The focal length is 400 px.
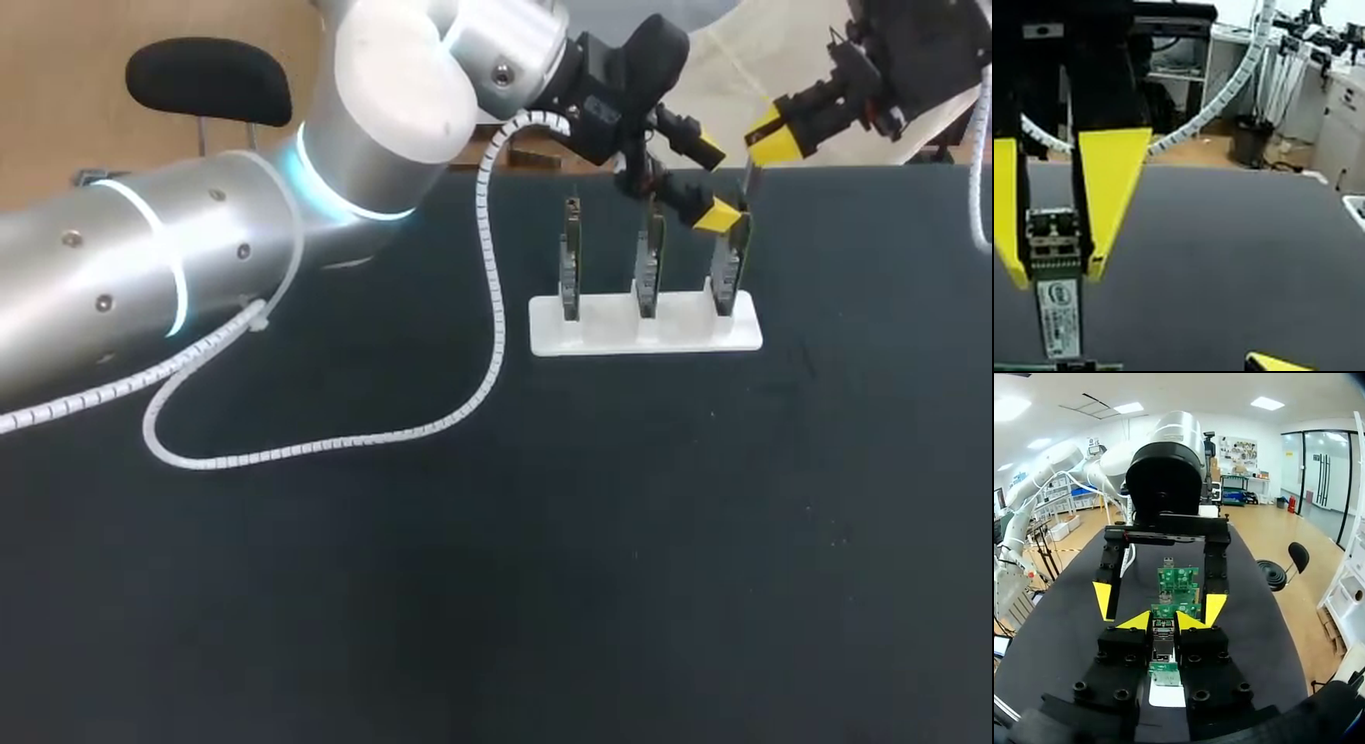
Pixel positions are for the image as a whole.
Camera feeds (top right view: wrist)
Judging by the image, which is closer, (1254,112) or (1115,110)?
(1115,110)

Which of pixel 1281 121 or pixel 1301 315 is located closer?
pixel 1301 315

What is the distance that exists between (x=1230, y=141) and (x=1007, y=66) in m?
2.658

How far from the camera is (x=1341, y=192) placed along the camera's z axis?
1923mm

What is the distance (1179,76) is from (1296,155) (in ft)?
3.088

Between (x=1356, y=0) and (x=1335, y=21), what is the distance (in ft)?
0.933

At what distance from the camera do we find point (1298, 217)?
55.2 cm

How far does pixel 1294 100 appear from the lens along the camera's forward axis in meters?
2.353

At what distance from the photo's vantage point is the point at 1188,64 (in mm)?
2690

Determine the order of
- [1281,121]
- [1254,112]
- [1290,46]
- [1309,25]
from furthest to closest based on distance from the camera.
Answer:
[1254,112], [1281,121], [1290,46], [1309,25]

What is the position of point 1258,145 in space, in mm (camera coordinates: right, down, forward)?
(494, -245, 2423)

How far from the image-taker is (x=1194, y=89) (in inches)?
107.65

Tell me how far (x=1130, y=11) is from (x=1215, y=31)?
97.07 inches

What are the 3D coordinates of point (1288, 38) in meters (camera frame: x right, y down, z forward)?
(0.697, -0.891, 2.257)

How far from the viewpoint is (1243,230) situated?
0.501 meters

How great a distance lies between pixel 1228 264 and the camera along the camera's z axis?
1.440 feet

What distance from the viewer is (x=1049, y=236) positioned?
0.125 m
